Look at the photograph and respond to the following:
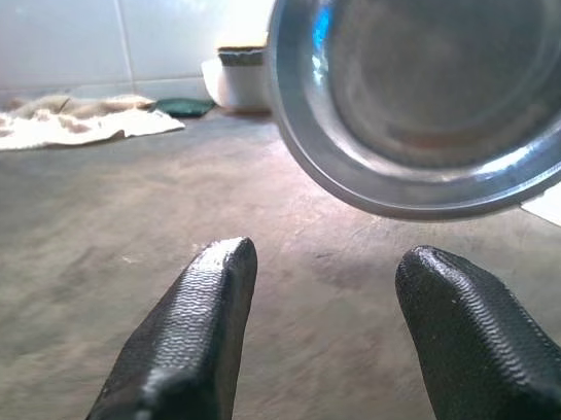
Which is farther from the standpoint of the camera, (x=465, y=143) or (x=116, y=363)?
(x=465, y=143)

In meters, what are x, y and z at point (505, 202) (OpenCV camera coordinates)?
(0.096, -0.003, 0.175)

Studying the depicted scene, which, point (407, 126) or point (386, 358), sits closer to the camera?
point (386, 358)

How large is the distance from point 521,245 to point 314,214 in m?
0.122

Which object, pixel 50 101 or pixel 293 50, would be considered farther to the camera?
pixel 50 101

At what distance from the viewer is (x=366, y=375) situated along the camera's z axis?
15.2 centimetres

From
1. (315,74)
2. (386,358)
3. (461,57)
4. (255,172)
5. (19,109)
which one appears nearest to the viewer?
(386,358)

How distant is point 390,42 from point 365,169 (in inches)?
2.68

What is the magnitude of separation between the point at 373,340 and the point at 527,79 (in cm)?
13.8

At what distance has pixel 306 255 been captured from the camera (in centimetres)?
22.7

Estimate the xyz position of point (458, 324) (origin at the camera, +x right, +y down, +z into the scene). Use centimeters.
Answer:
(3.0, 2.0, 6.9)

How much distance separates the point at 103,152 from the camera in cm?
41.8

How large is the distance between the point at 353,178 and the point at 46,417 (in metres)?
0.160

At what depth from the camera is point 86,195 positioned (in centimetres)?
32.0

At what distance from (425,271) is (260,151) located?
323 millimetres

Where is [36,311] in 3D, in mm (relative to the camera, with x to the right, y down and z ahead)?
(-112, 47, 195)

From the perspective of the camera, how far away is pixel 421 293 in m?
0.086

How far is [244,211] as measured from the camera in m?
0.281

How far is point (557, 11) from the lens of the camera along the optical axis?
18.4 centimetres

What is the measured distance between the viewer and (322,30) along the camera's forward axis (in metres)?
0.230

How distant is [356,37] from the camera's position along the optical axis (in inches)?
8.91

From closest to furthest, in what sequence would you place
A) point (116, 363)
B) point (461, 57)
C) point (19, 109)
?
point (116, 363) < point (461, 57) < point (19, 109)

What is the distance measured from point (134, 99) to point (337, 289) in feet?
1.532
